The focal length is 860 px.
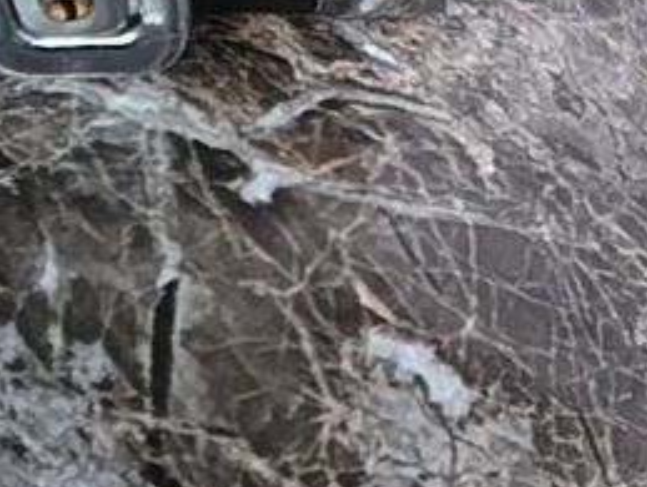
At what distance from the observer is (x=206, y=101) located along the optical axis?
0.11 metres

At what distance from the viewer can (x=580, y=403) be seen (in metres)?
0.11

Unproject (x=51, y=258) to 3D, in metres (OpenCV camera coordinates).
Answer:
(-0.034, 0.002, 0.103)

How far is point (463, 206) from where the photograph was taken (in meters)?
0.11

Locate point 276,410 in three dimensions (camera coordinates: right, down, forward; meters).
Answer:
(-0.006, 0.020, 0.102)

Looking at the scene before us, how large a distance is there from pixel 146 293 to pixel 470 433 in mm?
44

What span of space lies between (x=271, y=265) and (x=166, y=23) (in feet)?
0.11

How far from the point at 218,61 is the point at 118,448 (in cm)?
5.3

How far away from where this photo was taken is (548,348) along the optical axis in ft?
0.36

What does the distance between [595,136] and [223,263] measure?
0.185 feet

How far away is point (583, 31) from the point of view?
0.12m

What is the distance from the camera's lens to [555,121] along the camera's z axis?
11.9 centimetres

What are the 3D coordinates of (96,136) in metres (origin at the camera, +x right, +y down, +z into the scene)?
(-0.029, -0.014, 0.108)

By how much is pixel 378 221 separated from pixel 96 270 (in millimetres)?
36

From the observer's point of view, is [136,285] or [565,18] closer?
[136,285]

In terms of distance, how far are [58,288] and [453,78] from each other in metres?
0.06

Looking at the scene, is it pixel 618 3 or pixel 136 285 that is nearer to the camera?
pixel 136 285

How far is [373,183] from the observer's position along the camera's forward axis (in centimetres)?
11.2

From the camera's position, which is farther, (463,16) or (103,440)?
(463,16)

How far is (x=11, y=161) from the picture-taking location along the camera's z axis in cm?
10.6

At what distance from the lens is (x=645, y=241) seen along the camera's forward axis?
116 millimetres
